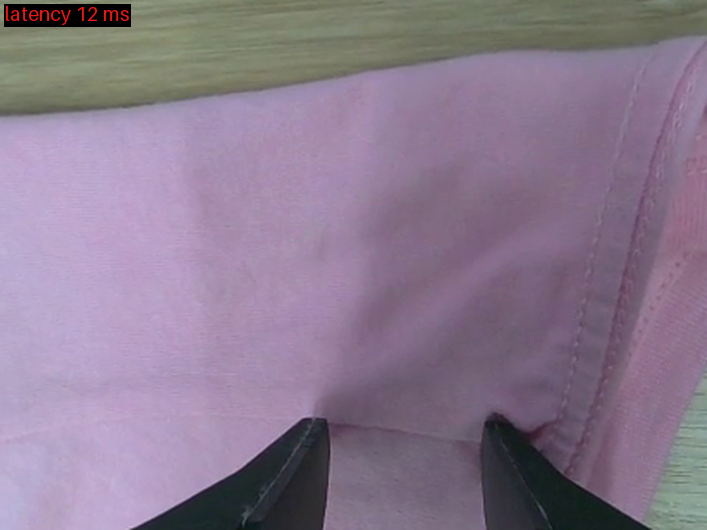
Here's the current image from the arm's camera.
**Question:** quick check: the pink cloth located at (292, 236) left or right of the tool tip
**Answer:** left

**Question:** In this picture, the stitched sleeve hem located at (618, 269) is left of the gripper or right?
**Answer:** right

